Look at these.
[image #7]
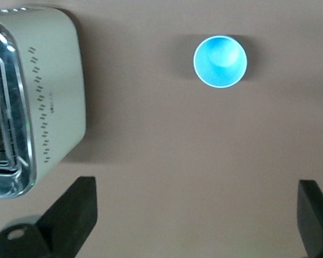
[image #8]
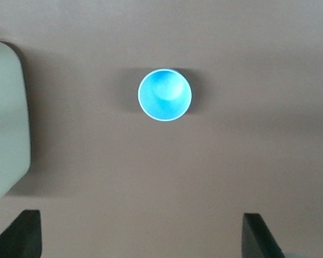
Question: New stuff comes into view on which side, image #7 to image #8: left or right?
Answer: right

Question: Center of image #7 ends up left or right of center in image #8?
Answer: left

